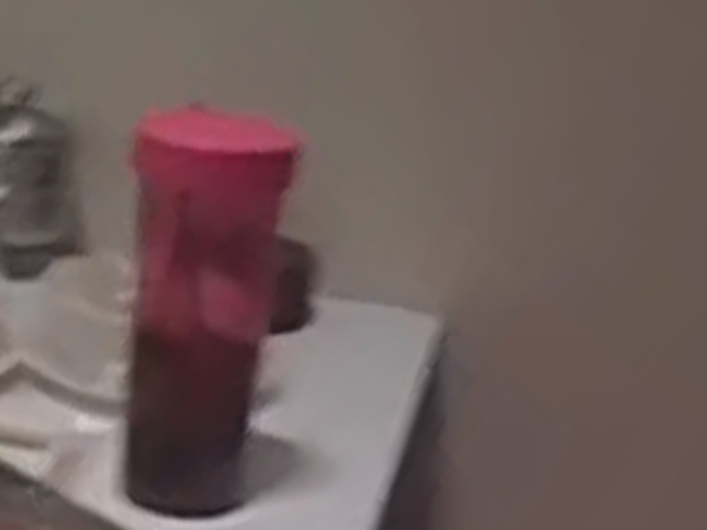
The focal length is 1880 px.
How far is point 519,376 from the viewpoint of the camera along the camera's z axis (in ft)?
4.21

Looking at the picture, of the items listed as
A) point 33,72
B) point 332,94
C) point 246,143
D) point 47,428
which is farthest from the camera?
point 33,72

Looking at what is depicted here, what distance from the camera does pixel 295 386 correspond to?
1102 mm

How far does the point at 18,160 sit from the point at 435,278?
30.2 cm

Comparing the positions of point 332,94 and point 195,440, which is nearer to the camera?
point 195,440

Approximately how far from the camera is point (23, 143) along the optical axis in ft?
3.79

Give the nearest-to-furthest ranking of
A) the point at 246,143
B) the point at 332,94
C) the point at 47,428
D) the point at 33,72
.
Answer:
the point at 246,143 < the point at 47,428 < the point at 332,94 < the point at 33,72

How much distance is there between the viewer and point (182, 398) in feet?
2.96

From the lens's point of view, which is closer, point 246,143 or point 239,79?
point 246,143

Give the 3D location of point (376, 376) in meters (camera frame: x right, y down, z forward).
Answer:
(0.013, 0.063, 1.057)

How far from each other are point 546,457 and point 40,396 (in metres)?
0.46

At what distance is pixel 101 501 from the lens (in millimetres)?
861

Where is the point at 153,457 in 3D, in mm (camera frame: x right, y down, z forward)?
(-97, 94, 907)

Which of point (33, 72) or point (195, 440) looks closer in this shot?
point (195, 440)

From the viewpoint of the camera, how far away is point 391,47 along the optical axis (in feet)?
3.72

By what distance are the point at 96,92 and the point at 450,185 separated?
30.0 centimetres

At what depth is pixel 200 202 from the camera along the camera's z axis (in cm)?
86.2

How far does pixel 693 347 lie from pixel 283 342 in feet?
0.84

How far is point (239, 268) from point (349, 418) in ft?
0.53

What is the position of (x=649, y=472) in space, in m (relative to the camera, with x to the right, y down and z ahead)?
(0.192, 0.135, 1.239)

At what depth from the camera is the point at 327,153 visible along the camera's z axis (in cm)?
127.9

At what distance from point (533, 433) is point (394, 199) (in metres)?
0.20

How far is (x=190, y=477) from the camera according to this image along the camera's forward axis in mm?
917
